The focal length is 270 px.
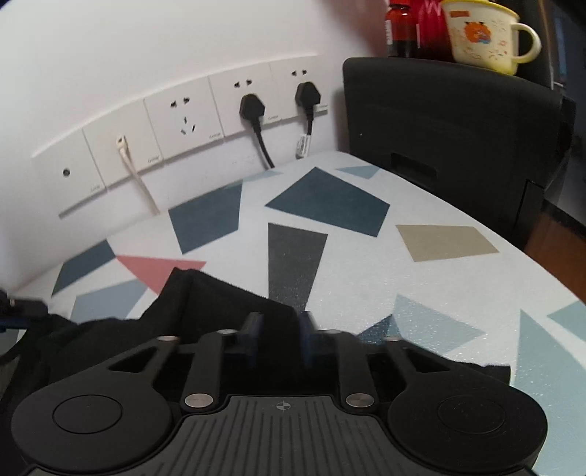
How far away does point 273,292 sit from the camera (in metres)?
0.200

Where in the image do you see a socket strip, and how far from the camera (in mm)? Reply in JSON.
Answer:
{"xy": [183, 121], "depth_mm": 301}

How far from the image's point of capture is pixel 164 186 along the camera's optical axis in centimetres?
33.4

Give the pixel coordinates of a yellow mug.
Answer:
[483, 33]

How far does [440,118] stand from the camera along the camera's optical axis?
0.223 metres

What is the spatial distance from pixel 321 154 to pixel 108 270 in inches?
12.97

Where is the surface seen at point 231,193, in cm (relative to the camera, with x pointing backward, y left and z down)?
(-33.7, 6.0, -7.8)

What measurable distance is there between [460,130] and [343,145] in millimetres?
227

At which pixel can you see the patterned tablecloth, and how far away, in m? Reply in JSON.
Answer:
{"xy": [366, 264], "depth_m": 0.203}

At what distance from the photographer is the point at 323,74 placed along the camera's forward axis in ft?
1.107

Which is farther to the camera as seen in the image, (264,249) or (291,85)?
(291,85)

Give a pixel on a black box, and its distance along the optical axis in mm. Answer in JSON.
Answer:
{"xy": [457, 136], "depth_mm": 214}

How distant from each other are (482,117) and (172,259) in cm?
33.2

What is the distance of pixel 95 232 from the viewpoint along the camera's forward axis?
319 millimetres

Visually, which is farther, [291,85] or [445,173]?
[291,85]

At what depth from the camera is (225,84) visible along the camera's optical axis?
0.297 m

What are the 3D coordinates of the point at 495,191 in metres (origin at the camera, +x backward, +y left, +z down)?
(-0.200, -0.213, -0.062)

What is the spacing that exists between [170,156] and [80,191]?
0.437 ft

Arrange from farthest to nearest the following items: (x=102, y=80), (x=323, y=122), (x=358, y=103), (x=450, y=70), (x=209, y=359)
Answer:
(x=323, y=122)
(x=358, y=103)
(x=102, y=80)
(x=450, y=70)
(x=209, y=359)

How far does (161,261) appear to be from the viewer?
0.840 feet

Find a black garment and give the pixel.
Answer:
(205,300)

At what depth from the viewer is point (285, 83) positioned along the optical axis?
1.066 feet
